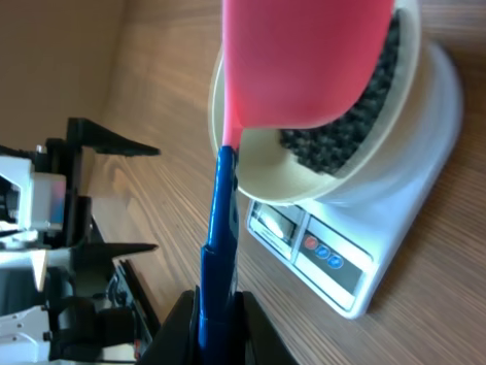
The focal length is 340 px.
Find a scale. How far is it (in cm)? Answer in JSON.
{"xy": [335, 240], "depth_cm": 27.4}
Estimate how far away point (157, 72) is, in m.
0.642
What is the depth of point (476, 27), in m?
0.223
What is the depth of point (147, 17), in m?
0.703
